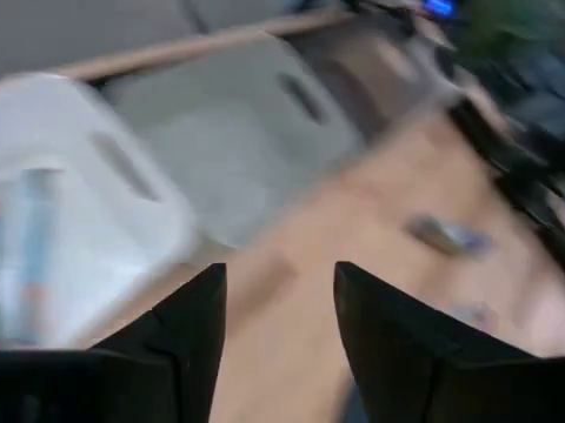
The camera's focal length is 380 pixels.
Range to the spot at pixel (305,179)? Approx. 42.5 centimetres
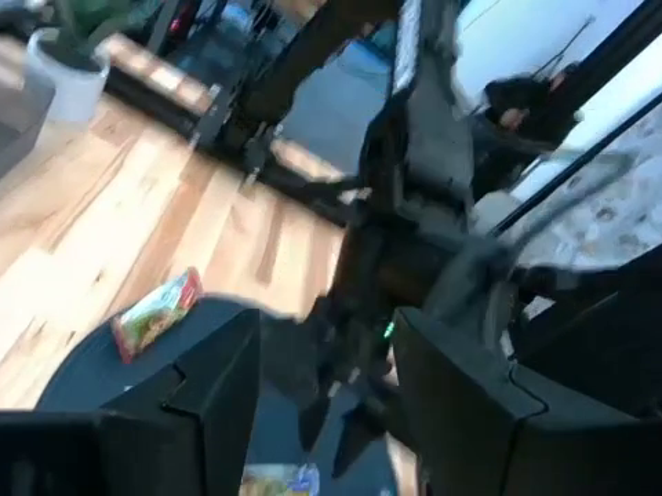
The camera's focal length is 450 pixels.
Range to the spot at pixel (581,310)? Approx. 233.0 centimetres
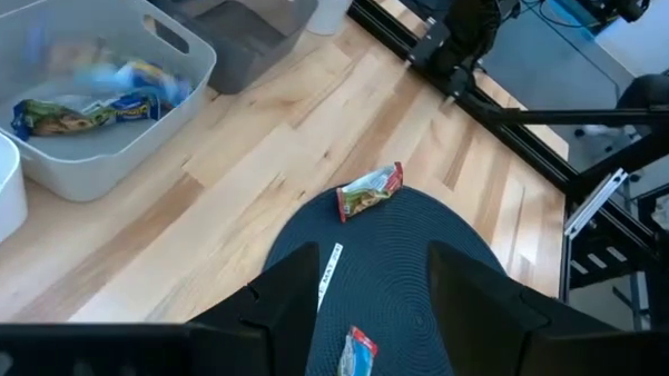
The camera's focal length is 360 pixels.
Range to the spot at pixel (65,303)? Approx. 28.9 centimetres
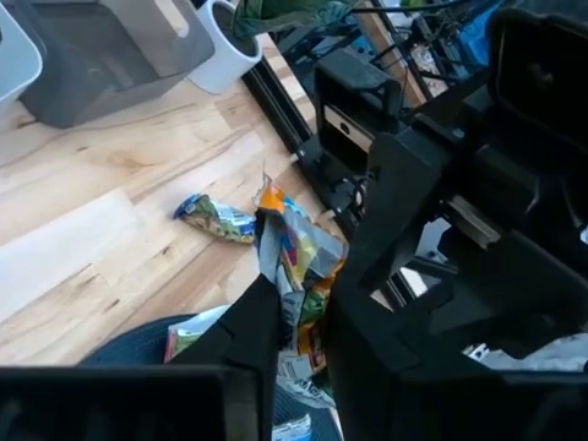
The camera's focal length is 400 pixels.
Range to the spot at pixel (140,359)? Approx. 30.6 centimetres
